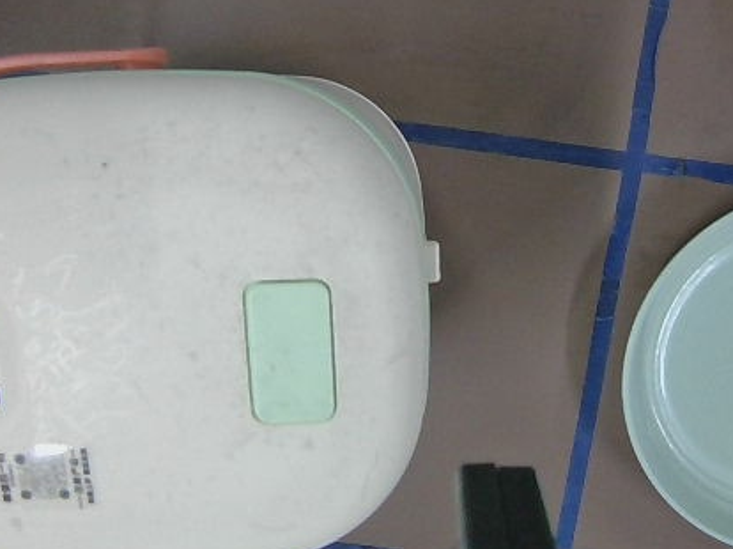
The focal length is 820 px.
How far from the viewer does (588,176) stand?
0.414m

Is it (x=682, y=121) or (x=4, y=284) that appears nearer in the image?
(x=4, y=284)

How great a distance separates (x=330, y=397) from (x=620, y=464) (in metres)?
0.259

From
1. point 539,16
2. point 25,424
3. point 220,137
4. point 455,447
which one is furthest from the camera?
point 455,447

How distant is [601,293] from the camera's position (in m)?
0.429

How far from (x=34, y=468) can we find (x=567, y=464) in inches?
11.36

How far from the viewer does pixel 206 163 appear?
0.240 meters

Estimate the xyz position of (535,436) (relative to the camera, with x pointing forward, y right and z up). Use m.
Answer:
(0.453, 0.093, -0.089)

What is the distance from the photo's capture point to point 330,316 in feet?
0.812

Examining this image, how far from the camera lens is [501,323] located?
0.439m

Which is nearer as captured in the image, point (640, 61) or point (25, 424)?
point (25, 424)

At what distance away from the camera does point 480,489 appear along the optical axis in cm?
14.9

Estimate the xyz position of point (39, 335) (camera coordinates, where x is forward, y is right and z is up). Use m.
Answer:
(0.254, -0.096, -0.018)

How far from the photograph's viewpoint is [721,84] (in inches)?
15.55

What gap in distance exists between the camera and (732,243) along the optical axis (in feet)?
1.307

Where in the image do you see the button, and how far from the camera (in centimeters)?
(293,353), 25.0 centimeters

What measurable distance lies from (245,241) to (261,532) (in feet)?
0.310

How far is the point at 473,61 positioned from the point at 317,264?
0.204m
